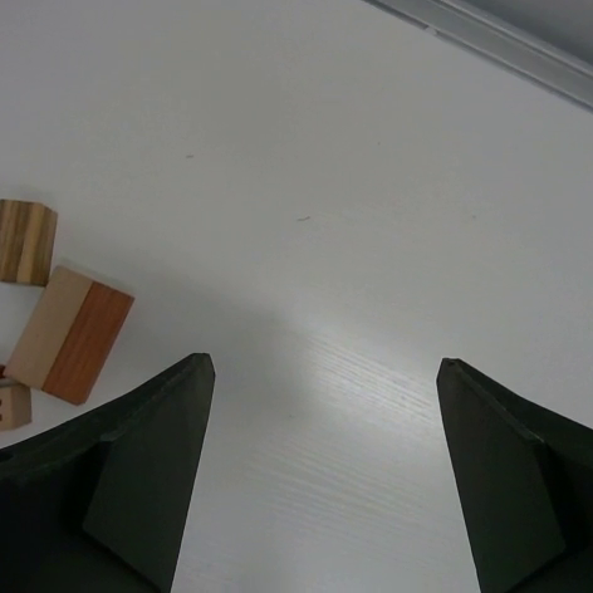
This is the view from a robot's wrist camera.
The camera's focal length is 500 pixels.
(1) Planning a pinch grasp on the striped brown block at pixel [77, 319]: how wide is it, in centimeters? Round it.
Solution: I'd put it at 6 cm.
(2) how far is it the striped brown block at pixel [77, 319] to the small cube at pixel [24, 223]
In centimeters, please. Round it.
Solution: They're about 8 cm apart.
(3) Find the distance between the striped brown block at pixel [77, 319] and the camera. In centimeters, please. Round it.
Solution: The camera is 37 cm from the striped brown block at pixel [77, 319].
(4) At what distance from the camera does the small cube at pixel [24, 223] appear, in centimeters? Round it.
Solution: Looks like 35 cm.
